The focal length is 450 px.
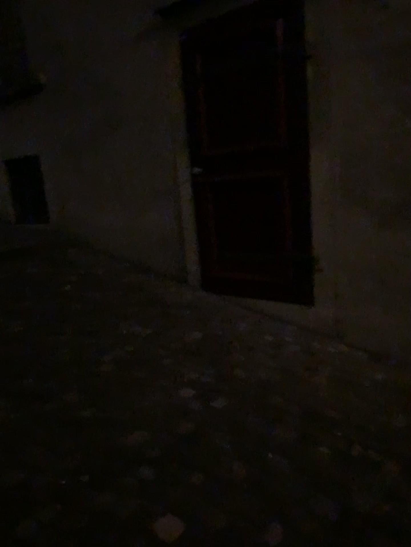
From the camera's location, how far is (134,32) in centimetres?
355

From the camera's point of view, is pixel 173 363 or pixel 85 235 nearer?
pixel 173 363

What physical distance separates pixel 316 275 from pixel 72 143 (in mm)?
2791

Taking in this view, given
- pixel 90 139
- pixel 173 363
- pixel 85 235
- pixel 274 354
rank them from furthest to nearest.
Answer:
pixel 85 235, pixel 90 139, pixel 274 354, pixel 173 363

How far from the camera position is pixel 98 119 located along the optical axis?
13.3 ft

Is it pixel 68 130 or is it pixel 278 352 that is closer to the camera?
pixel 278 352

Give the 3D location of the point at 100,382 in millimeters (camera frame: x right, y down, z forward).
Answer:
(-537, 595, 2307)

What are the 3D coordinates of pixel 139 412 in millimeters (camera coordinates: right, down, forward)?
(-307, 681, 2094)

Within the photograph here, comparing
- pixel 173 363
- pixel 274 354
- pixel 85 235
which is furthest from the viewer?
pixel 85 235

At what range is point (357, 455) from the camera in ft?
6.48

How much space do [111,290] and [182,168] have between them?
1116 mm

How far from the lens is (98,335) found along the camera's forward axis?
111 inches

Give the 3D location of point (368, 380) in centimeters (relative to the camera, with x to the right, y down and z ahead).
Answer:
(92, 64, 252)

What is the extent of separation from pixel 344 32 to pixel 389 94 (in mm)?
448

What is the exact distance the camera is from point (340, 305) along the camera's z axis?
2893 mm

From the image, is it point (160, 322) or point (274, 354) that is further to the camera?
point (160, 322)

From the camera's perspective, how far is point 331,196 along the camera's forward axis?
279cm

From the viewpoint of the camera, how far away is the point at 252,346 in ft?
9.34

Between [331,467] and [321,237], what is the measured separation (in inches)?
57.7

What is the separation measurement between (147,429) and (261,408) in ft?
1.96

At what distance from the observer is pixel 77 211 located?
458cm

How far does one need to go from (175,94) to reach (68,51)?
1442 mm

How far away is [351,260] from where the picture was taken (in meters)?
2.79
